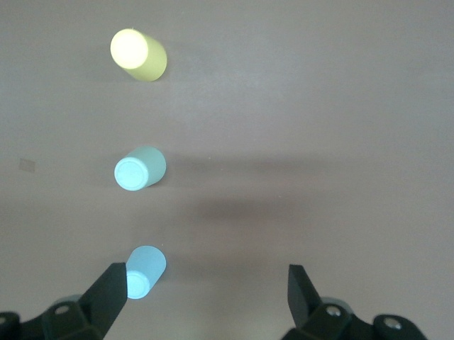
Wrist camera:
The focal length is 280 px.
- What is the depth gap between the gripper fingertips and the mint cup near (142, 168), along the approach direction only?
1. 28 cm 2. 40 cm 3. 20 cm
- 1
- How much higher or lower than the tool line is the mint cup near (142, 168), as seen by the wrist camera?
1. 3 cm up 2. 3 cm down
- 1
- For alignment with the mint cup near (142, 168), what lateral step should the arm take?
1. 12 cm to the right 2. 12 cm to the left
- 2
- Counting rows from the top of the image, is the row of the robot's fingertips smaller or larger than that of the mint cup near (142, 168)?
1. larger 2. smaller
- 1
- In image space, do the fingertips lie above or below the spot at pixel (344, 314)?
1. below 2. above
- 2
